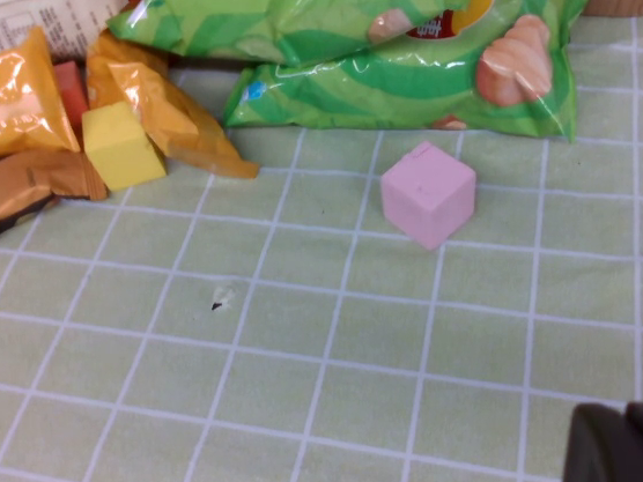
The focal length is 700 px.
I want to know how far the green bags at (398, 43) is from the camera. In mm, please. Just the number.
382

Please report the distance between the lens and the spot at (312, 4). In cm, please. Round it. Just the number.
37

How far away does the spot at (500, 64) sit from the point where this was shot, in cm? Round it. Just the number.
36

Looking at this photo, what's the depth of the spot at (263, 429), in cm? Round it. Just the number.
32

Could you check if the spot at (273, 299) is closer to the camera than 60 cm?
yes

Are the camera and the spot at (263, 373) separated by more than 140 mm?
yes

